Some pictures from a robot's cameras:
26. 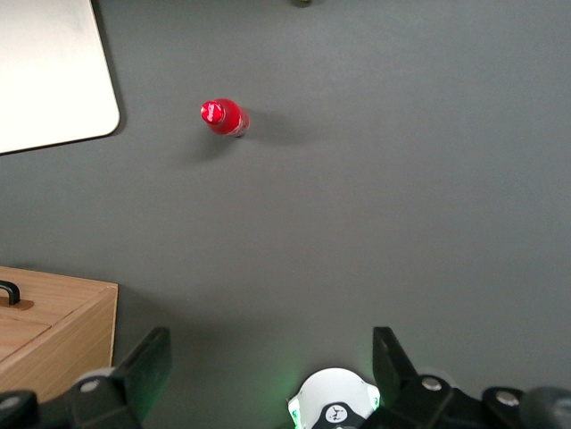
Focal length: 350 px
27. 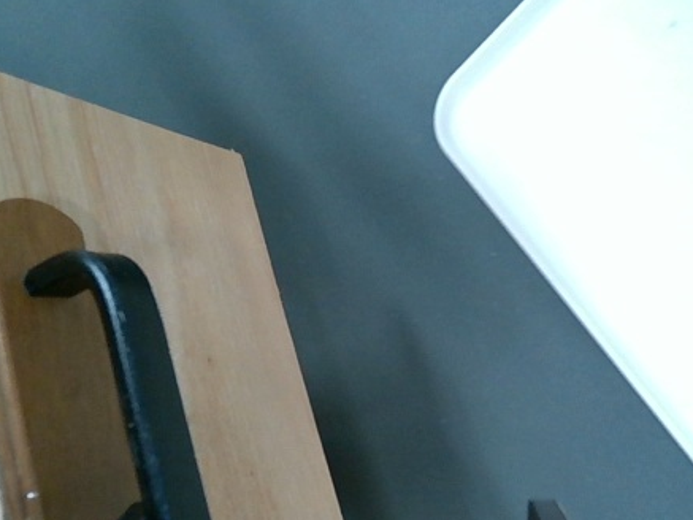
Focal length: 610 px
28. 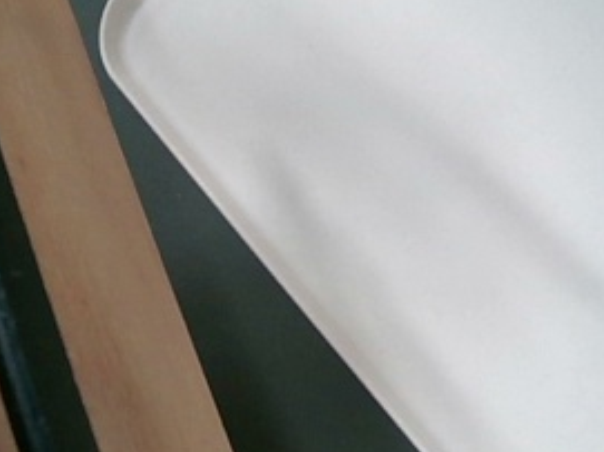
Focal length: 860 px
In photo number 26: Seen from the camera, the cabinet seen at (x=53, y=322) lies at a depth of 52.0 cm.
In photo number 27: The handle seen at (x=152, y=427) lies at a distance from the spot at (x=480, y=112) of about 30.4 cm.
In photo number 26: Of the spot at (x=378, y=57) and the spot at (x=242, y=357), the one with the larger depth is the spot at (x=242, y=357).
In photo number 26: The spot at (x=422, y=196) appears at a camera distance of 62.4 cm.
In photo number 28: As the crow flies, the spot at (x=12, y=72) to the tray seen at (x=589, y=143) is 23.0 cm.
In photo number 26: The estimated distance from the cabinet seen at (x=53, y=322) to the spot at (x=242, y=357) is 33.6 cm.
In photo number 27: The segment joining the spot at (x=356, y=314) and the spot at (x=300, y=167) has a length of 11.6 cm.
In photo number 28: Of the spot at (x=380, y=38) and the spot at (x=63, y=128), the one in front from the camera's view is the spot at (x=63, y=128).
